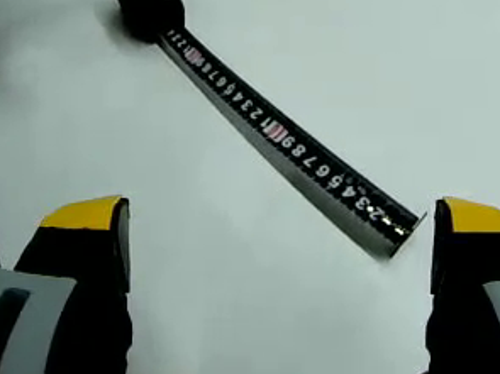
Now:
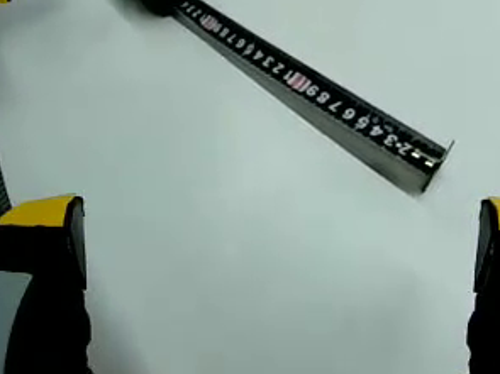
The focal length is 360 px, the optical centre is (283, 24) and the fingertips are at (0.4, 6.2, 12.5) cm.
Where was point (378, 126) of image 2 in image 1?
[352, 186]
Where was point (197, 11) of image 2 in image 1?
[182, 41]
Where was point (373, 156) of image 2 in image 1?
[343, 218]
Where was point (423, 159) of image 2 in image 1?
[393, 226]
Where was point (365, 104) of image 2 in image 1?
[340, 162]
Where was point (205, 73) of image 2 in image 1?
[185, 105]
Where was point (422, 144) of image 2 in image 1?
[395, 210]
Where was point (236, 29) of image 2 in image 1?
[218, 66]
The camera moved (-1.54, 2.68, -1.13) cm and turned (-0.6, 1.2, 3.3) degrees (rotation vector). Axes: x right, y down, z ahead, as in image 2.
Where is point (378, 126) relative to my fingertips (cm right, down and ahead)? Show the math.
Match in image 1: (352, 186)
Lens distortion: too large to triangulate
Depth by eye ≈ 19.0 cm
Right of the camera ≈ 5.3 cm
Down from the camera ≈ 5.7 cm
Offset = (right, down, depth) - fingertips = (5.3, 5.7, 19.0) - (0.4, 6.2, 12.5) = (4.9, -0.5, 6.5) cm
Between the fingers? no
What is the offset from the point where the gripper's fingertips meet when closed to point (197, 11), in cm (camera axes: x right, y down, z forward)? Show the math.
Match in image 1: (182, 41)
Lens distortion: too large to triangulate
Depth by eye ≈ 29.4 cm
Right of the camera ≈ -7.2 cm
Down from the camera ≈ -1.1 cm
Offset = (right, down, depth) - fingertips = (-7.2, -1.1, 29.4) - (0.4, 6.2, 12.5) = (-7.6, -7.3, 16.9) cm
Between the fingers? no
